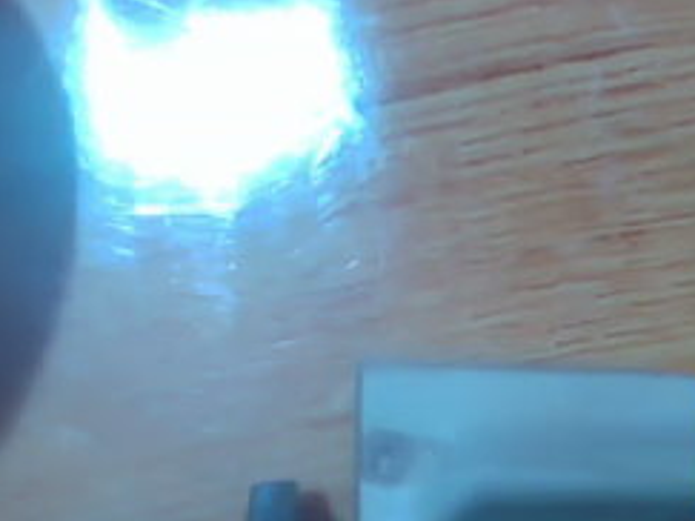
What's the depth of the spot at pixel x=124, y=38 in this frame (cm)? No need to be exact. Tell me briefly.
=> The spot at pixel x=124, y=38 sits 24 cm from the camera.
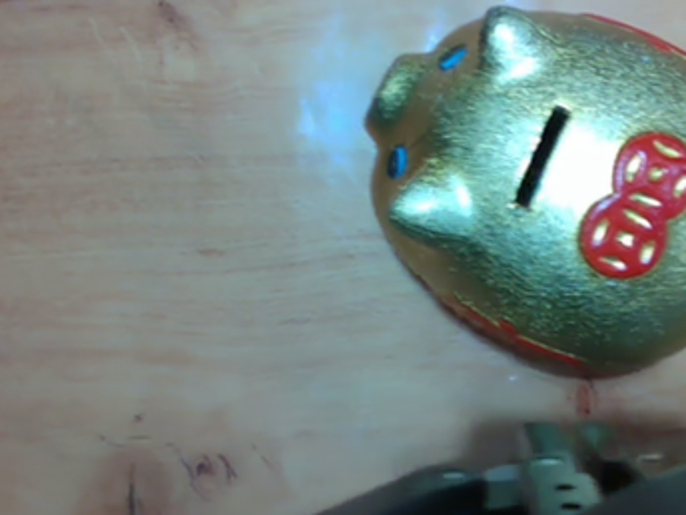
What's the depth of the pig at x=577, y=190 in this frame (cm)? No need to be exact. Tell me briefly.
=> The pig at x=577, y=190 sits 29 cm from the camera.
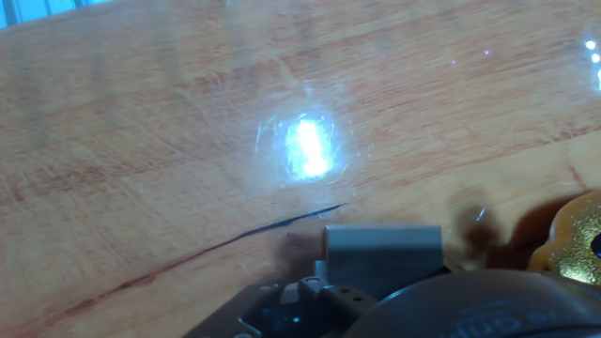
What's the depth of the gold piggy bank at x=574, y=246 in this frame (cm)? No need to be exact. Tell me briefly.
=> The gold piggy bank at x=574, y=246 sits 20 cm from the camera.
